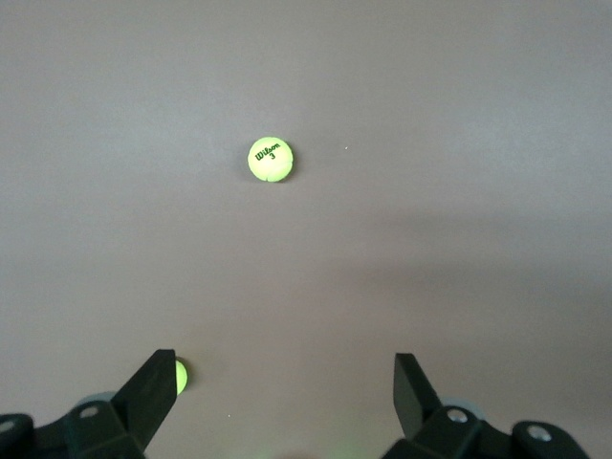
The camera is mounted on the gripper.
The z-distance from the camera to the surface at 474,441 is 9.8 centimetres.
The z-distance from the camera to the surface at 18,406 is 69.2 centimetres.
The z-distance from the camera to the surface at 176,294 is 65.1 centimetres.
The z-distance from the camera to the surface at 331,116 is 59.9 centimetres.
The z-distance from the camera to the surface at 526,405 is 67.6 centimetres.
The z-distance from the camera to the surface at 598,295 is 64.1 centimetres.
